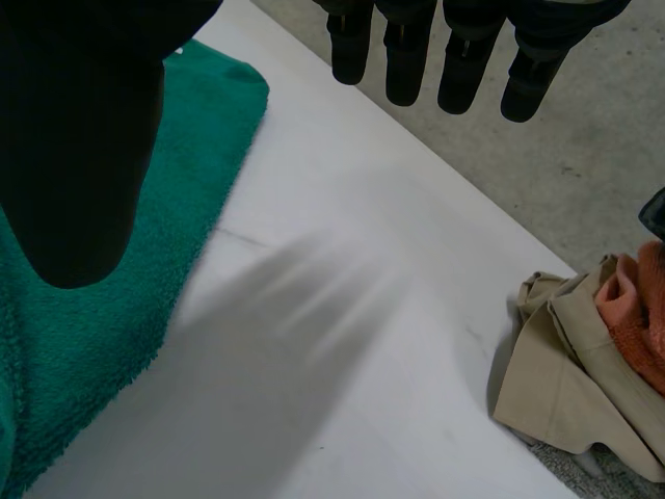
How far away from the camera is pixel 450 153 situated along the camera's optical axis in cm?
68.8

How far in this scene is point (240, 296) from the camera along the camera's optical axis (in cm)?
24.5

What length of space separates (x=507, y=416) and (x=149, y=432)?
0.225m

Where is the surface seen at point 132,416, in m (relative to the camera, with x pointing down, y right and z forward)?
(0.071, -0.082, 0.170)

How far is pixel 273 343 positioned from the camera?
0.233 m

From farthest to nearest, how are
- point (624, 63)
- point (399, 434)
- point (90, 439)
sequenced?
point (624, 63) → point (399, 434) → point (90, 439)

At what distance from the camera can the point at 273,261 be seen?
28.1 centimetres

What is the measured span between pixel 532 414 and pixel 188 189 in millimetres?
275

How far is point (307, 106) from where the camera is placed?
0.517m

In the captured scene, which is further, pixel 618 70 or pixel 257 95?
pixel 618 70

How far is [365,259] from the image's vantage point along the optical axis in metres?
0.341

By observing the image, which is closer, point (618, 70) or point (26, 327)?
point (26, 327)

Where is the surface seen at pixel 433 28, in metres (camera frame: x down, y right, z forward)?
(-0.341, 0.165, 0.638)

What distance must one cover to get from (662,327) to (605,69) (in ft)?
1.526

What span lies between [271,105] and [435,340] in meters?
0.308

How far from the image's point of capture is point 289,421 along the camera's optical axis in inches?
8.04

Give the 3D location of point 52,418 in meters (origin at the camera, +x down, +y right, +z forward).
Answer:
(0.066, -0.105, 0.154)

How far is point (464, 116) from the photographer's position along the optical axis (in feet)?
2.164

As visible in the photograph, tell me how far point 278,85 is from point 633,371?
18.03 inches

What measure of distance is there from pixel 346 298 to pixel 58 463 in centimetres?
18.8

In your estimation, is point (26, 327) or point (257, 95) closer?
point (26, 327)

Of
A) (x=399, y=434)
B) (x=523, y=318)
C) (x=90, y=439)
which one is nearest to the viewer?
(x=90, y=439)

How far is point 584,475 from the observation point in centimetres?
27.0
